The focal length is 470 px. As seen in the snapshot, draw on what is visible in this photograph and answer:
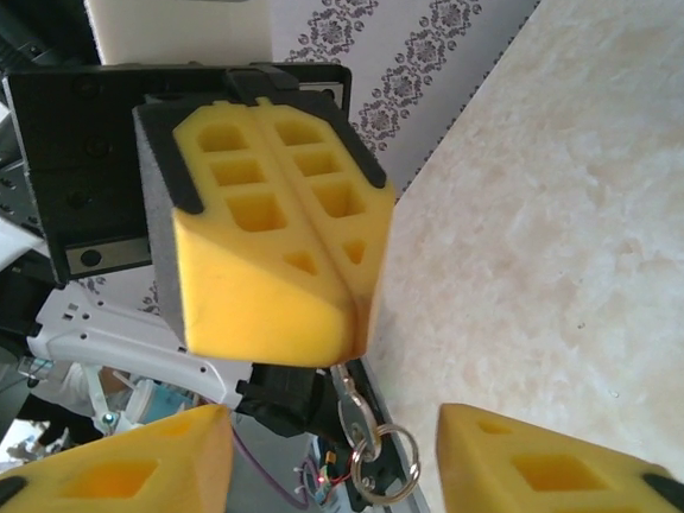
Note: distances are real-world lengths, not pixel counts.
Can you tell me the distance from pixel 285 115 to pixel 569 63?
50.5 cm

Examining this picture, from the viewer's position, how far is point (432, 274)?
21.36 inches

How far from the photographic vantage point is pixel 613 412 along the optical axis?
0.31 m

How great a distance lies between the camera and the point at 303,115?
0.12m

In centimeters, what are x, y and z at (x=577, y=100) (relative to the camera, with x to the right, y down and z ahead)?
(23.8, -15.8, 47.1)

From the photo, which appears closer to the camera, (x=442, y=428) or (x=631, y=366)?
(x=442, y=428)

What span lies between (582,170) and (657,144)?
0.06 metres

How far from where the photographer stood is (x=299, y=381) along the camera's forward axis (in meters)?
0.46

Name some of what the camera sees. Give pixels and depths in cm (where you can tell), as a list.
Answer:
- small silver key (355, 406): 37.7 cm
- split ring (387, 461)

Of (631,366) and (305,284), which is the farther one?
(631,366)

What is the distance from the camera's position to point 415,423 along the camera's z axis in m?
0.45

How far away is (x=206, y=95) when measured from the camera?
4.77 inches

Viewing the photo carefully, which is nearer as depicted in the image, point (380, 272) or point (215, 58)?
point (380, 272)

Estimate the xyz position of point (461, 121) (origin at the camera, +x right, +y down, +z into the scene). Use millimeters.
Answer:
(166, -188, 653)

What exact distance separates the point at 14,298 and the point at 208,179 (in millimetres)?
401

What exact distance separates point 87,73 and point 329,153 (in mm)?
62

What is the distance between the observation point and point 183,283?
90 millimetres

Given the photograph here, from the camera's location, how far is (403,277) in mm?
591
